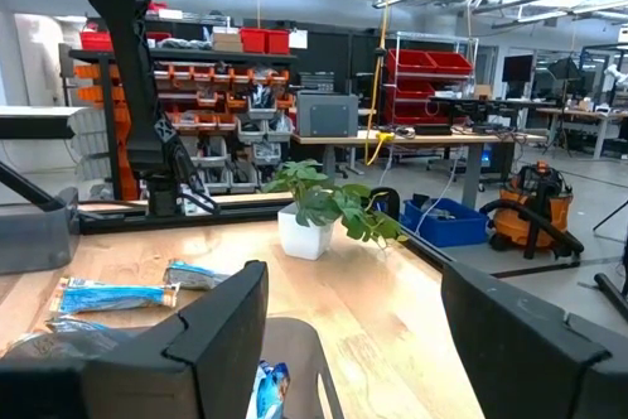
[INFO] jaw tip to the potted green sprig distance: 16.3in
